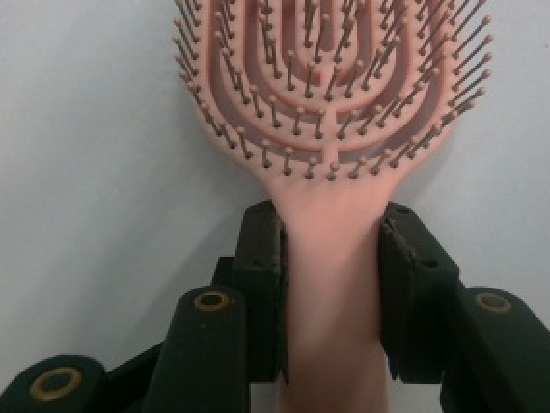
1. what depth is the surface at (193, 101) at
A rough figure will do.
about 9cm
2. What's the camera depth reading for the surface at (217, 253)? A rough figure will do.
about 11cm
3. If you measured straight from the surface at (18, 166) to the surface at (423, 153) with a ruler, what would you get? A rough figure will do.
about 11cm
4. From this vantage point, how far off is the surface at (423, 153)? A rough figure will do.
about 8cm
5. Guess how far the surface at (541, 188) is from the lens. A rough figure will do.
about 11cm
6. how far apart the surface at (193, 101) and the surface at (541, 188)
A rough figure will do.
about 9cm
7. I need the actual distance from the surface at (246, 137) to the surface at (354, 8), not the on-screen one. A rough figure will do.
about 4cm
